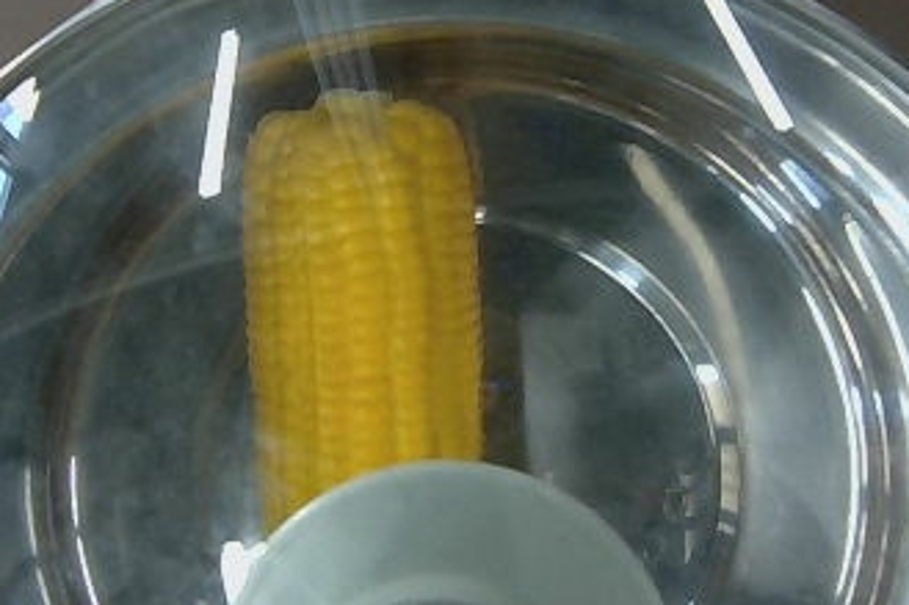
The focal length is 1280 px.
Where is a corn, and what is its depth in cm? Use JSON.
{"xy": [355, 180], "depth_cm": 25.6}
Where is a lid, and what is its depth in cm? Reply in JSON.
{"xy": [747, 299], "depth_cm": 27.8}
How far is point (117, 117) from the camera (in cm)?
23.7
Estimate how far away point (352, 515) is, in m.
0.18
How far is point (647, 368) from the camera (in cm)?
30.8
